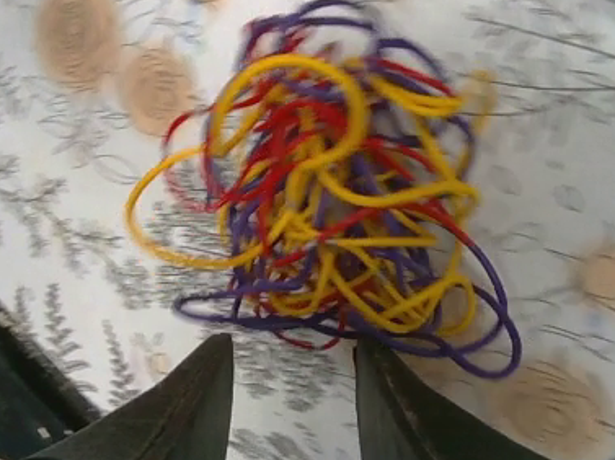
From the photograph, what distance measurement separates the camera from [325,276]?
0.145 meters

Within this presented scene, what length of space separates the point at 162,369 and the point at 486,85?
0.139 metres

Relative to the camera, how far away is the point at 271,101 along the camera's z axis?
153mm

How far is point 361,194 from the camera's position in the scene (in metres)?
0.138

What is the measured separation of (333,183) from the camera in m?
0.138

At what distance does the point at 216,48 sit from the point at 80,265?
3.73 inches

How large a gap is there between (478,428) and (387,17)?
11.3 cm

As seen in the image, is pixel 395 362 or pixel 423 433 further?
pixel 395 362

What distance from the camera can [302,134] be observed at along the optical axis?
5.70 inches

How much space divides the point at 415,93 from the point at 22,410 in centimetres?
21.4

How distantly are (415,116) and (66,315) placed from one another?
15.3cm

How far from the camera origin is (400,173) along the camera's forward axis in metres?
0.153

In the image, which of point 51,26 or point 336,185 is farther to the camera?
point 51,26

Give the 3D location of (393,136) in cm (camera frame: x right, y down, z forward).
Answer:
(2.1, -2.3, 16.0)

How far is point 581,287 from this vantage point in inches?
5.95

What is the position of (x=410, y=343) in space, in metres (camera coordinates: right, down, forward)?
(0.027, 0.030, 0.169)

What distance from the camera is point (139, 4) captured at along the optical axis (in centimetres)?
20.4

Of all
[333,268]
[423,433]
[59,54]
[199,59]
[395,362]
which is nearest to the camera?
[423,433]

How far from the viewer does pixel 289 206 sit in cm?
14.5

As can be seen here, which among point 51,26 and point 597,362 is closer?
point 597,362

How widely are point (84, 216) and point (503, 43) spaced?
0.495ft

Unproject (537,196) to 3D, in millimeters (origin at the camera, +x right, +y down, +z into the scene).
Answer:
(55, -8, 154)

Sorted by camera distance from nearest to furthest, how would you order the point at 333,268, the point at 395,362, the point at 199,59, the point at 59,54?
the point at 395,362, the point at 333,268, the point at 199,59, the point at 59,54
